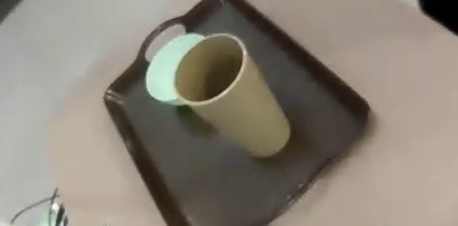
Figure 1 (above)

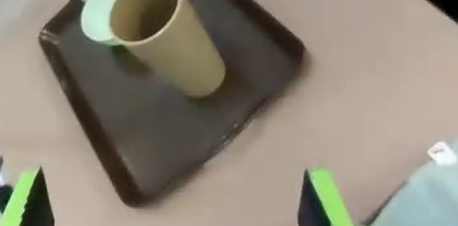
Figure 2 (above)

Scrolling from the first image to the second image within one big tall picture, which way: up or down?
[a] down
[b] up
[a] down
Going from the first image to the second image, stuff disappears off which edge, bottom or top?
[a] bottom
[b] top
[b] top
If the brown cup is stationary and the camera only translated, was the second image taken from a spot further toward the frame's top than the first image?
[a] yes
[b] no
[b] no
